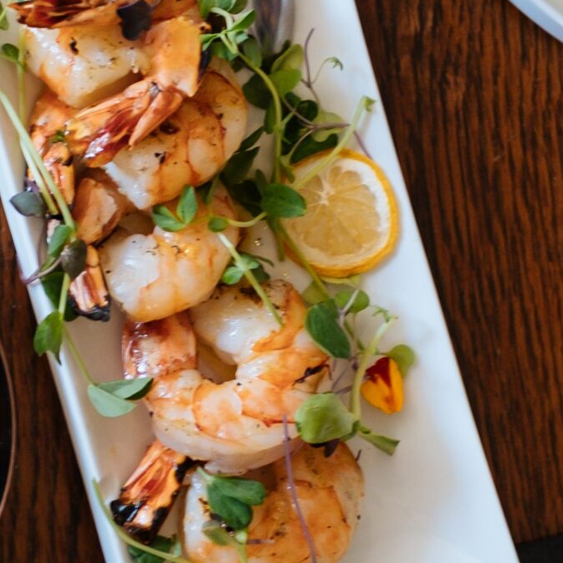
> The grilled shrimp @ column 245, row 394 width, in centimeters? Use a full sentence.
Width-wise, the grilled shrimp @ column 245, row 394 comes in at 5.7 cm.
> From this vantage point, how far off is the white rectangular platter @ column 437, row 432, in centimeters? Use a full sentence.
The z-distance from the camera to the white rectangular platter @ column 437, row 432 is 65.1 cm.
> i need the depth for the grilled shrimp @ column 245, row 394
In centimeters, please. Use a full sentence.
The depth of the grilled shrimp @ column 245, row 394 is 61.7 cm.
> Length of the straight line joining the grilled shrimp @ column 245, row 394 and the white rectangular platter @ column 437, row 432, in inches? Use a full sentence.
Going straight from the grilled shrimp @ column 245, row 394 to the white rectangular platter @ column 437, row 432 covers 3.1 in.
